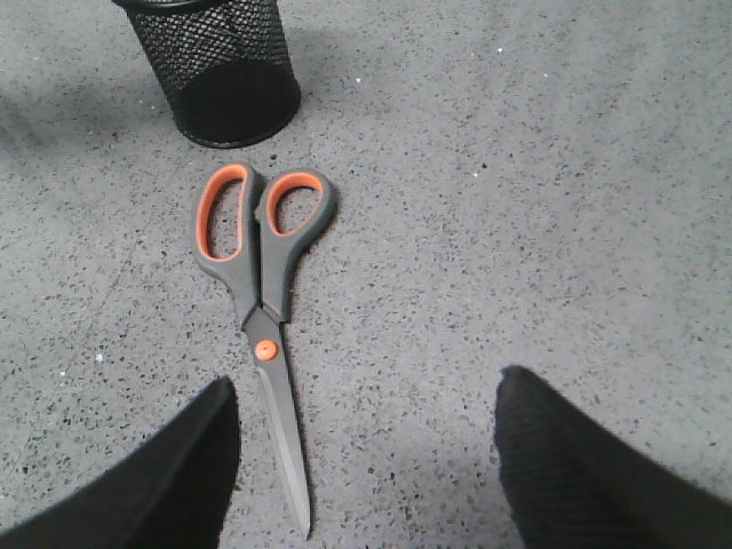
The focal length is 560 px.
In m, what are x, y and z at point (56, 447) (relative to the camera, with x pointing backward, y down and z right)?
(-0.252, 0.082, -0.140)

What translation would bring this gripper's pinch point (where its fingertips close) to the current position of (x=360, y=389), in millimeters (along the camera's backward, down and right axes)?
(-136, 25, -5)

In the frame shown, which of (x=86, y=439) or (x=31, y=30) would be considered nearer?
(x=86, y=439)

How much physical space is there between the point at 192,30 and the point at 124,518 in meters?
0.27

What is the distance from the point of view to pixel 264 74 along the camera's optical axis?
12.95 inches

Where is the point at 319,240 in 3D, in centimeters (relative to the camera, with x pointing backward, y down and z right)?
(-30.2, -1.2, -2.7)

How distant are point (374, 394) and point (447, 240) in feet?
0.30

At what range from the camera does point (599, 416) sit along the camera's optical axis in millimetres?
236

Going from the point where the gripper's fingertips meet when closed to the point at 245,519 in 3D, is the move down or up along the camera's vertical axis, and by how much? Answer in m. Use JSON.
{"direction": "down", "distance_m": 0.072}

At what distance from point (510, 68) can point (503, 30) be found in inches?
1.63

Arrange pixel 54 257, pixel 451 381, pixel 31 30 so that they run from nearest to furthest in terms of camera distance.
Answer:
pixel 451 381 → pixel 54 257 → pixel 31 30

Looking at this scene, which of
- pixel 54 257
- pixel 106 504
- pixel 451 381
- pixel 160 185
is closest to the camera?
pixel 106 504

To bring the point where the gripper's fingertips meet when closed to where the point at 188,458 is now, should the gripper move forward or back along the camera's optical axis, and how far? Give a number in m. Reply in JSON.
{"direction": "back", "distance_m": 0.034}

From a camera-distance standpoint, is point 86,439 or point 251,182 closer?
point 86,439

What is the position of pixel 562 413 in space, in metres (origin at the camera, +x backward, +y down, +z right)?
(-0.092, 0.025, 0.031)

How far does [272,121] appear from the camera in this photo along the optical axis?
350 mm

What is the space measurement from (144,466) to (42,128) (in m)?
0.37

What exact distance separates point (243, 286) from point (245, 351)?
3.2 cm

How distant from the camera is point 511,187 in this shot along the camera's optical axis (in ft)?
1.02

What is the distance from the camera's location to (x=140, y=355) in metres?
0.27

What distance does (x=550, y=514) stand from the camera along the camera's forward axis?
0.289 feet

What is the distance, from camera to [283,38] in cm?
33.1

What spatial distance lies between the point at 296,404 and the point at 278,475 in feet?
0.10

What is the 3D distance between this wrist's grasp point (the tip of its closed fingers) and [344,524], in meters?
0.13

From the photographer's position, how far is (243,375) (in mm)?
262

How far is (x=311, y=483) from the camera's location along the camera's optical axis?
0.23 metres
